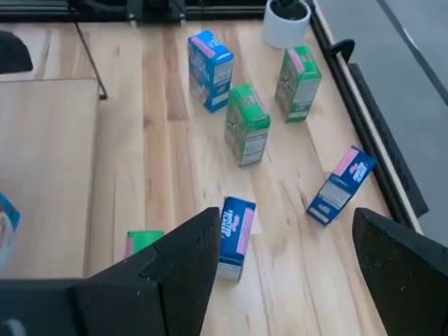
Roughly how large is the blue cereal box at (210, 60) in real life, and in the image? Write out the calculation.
True span ≈ 13.9 cm
Edge pixels: (210, 32), (210, 111)
Span in pixels = 111 − 32 = 79 px
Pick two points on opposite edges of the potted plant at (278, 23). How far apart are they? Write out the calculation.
True span ≈ 9.8 cm
Edge pixels: (263, 22), (307, 25)
Span in pixels = √((307 − 263)² + (25 − 22)²) = 44 px
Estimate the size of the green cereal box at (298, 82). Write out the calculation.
True span ≈ 13.7 cm
Edge pixels: (289, 121), (307, 47)
Span in pixels = √((307 − 289)² + (121 − 47)²) = 76 px
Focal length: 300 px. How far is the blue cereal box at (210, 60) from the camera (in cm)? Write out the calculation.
Distance = focal length × true span / span in pixels = 300 × 13.9 / 79 = 52.8 cm
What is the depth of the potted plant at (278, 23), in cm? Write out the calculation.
Distance = focal length × true span / span in pixels = 300 × 9.8 / 44 = 66.8 cm
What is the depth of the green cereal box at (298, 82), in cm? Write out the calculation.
Distance = focal length × true span / span in pixels = 300 × 13.7 / 76 = 54.1 cm
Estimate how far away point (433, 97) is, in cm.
208.5
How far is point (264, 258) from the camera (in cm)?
46.0
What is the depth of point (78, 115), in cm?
49.3
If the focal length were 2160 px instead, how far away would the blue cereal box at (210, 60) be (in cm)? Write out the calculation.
Distance = focal length × true span / span in pixels = 2160 × 13.9 / 79 = 380.1 cm
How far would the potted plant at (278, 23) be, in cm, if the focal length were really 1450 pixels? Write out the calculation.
Distance = focal length × true span / span in pixels = 1450 × 9.8 / 44 = 323.0 cm
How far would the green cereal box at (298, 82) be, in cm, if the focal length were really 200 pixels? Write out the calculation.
Distance = focal length × true span / span in pixels = 200 × 13.7 / 76 = 36.1 cm
